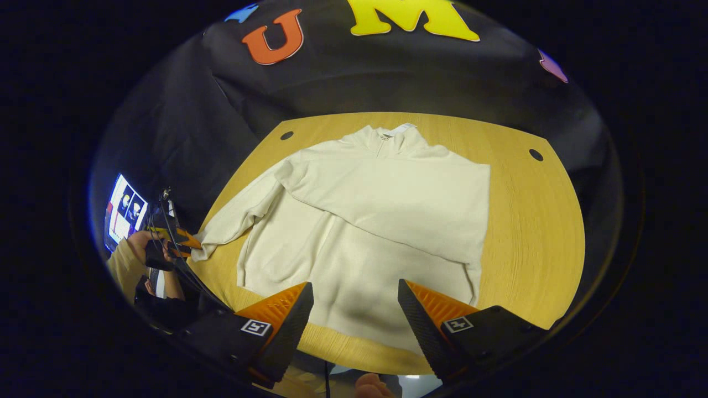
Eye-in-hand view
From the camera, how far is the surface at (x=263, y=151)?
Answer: About 58.3 centimeters from the camera.
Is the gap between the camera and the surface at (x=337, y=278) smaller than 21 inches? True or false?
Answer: True.
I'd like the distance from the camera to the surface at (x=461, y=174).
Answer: Estimated at 31.2 centimeters.
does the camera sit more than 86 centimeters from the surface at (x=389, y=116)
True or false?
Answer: False.
